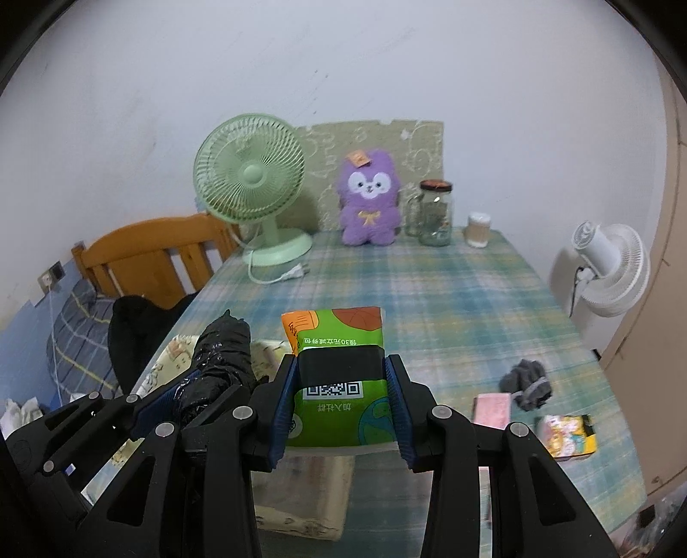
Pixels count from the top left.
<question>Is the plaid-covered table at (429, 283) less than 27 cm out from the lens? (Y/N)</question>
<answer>N</answer>
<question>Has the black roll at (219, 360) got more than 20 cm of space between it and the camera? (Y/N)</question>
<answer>N</answer>
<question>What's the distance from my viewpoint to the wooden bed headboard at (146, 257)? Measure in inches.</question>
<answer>28.7 in</answer>
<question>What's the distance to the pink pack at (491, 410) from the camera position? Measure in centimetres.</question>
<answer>22.4 cm</answer>
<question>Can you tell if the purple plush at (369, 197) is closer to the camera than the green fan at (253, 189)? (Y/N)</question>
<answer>N</answer>
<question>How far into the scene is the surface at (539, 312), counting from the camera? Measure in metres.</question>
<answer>0.344 m</answer>
